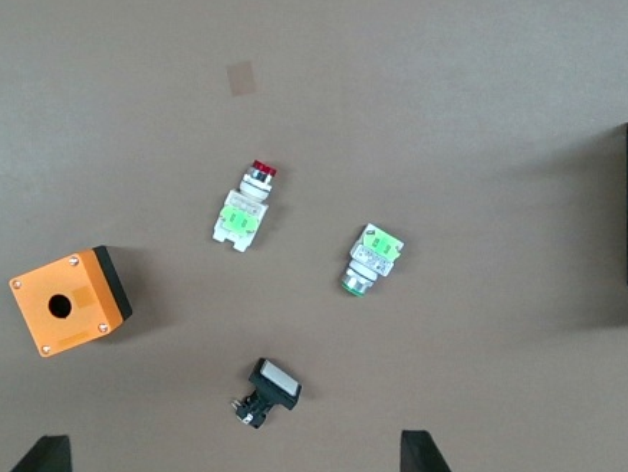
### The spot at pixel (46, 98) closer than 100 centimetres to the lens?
Yes.

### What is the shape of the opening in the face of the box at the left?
The opening is round.

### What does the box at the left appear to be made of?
Most likely plastic

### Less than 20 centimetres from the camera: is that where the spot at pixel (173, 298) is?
No.

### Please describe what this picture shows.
The picture shows an orange and black box with a hole in its face, two white components with green labels, one red-tipped and one green-tipped, and a black component with a pale rectangular face, all spread out on a plain greyish-brown surface.

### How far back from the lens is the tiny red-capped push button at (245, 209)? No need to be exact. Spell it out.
Fifty centimetres.

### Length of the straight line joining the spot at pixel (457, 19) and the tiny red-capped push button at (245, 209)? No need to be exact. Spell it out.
Twenty-six centimetres.

